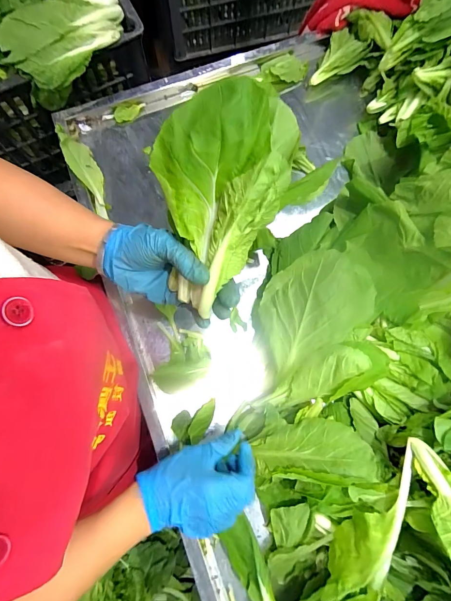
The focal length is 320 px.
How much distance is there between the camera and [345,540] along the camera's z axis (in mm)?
357

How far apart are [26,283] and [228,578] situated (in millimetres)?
433

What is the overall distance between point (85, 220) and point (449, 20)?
53.2 centimetres

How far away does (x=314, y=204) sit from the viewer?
50.9 cm

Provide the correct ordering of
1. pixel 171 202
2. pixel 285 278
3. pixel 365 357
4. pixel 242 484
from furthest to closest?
pixel 285 278 → pixel 365 357 → pixel 242 484 → pixel 171 202

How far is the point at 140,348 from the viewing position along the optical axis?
45.0cm

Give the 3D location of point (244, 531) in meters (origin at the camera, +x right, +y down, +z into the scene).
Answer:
(0.023, 0.293, 0.404)

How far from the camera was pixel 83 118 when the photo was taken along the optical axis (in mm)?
520

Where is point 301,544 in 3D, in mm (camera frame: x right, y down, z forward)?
(91, 296, 388)

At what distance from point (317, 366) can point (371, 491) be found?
144mm

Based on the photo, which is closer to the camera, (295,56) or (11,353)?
(11,353)

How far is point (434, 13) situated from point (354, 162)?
197 millimetres

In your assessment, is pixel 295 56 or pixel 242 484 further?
pixel 295 56

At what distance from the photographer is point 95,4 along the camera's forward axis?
50.0 centimetres

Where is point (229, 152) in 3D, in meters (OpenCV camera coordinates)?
(0.003, -0.115, 0.252)

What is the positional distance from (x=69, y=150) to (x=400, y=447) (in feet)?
2.022

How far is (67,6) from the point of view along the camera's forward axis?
483 mm

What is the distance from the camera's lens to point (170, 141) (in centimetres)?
25.8

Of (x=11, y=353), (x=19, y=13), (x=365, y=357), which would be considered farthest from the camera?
(x=19, y=13)

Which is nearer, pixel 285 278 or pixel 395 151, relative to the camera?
pixel 285 278

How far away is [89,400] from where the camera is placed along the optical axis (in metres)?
0.236

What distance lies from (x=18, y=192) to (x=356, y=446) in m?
0.437

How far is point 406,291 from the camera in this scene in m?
0.405
